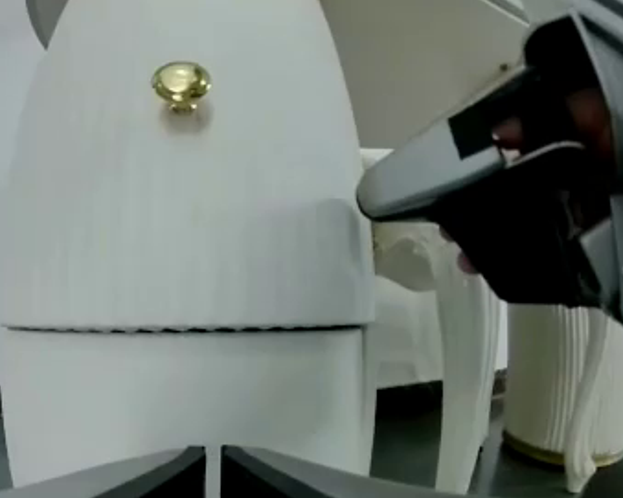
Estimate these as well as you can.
Looking from the camera, how much further away is the spot at pixel [436, 361] than the spot at pixel [381, 245] in inches? Round it.
17 inches.
Estimate the camera's range to the spot at pixel [45, 188]. [inches] Round it.
4 inches.
What's the camera's distance to the larger brass knob @ [181, 83] in inches? Round it.
5 inches.
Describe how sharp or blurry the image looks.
The image is somewhat soft and blurry, with little fine detail.
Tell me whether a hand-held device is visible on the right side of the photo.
Yes, a black and grey device is being held on the right side.
How big is the depth gap between the spot at pixel [467, 333] and the spot at pixel [186, 265] in inches? Round it.
3 inches.
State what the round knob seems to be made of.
Shiny brass or gold-colored metal
